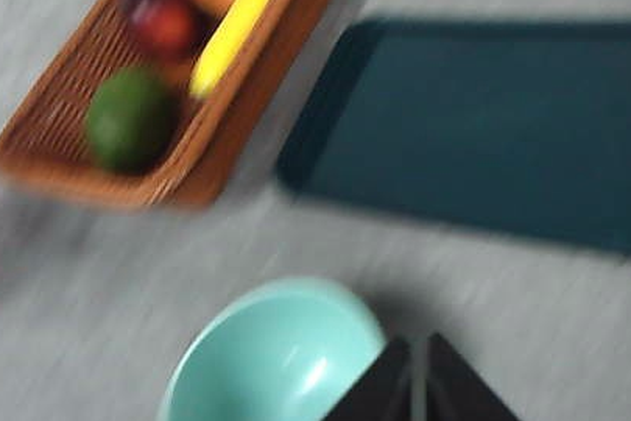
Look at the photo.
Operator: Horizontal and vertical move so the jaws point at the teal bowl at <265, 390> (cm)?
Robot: 8.1 cm to the left and 16.9 cm down
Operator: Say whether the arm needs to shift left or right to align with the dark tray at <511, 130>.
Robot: right
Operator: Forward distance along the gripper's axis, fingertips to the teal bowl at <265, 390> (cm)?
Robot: 21.4 cm
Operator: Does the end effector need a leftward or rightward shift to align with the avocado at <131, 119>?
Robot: left
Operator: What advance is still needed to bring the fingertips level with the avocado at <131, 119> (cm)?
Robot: 37.2 cm
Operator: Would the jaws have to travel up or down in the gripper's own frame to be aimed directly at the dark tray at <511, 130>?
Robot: down
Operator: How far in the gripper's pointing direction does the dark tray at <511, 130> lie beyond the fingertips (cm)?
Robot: 30.5 cm
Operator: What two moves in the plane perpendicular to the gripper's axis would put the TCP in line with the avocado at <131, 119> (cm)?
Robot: 19.7 cm to the left and 6.0 cm down
